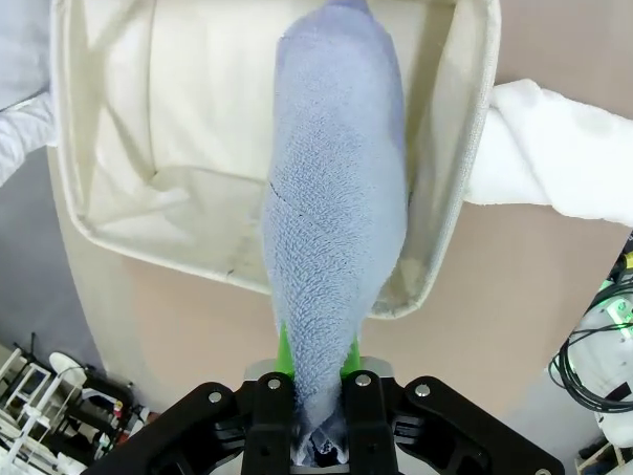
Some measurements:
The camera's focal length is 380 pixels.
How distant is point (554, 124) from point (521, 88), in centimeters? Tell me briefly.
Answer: approx 3.6 centimeters
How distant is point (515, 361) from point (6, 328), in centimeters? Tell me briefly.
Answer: approx 345.4 centimeters
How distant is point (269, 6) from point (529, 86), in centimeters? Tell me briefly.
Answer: approx 21.2 centimeters
